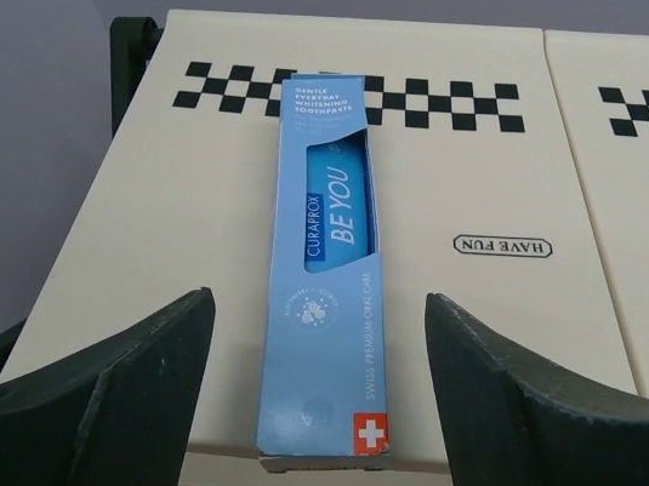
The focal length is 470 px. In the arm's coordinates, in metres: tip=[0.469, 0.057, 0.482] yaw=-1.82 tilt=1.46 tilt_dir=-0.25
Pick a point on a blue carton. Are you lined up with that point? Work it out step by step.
Blue carton: at (324, 402)
Spot straight below the gripper: (318, 306)
Gap right in the image: about 0.003 m
Gap up in the image: about -0.030 m
Image right, in the arm's axes = (cos(yaw), sin(yaw)) = (cos(-1.82), sin(-1.82)) = (-0.247, -0.969)
Image up, in the arm's axes = (-sin(yaw), cos(yaw)) = (0.969, -0.247)
Move = gap right * image right + gap up * image up = 0.003 * (-0.247, -0.969) + (-0.030) * (0.969, -0.247) = (-0.030, 0.005) m
New position = tip + move = (0.469, 0.057) + (-0.030, 0.005) = (0.439, 0.062) m
Distance to move = sqrt((-0.030)^2 + 0.005^2) = 0.030 m
Lined up (within 0.02 m)? 0.030 >= 0.02, so no
